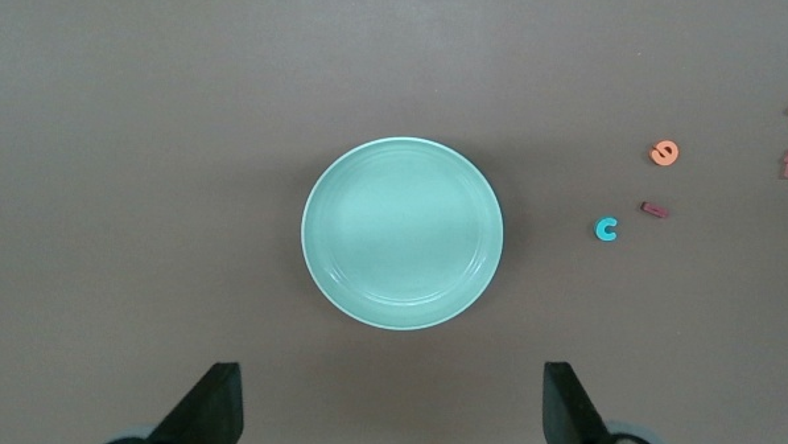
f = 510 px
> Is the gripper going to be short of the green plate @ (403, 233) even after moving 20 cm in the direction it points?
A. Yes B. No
A.
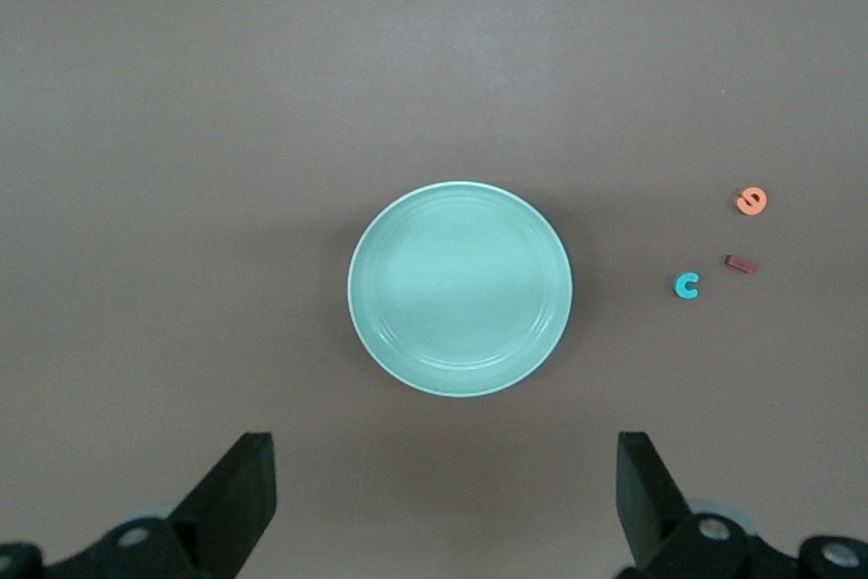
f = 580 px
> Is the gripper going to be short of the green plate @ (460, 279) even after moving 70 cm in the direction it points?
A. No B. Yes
A.
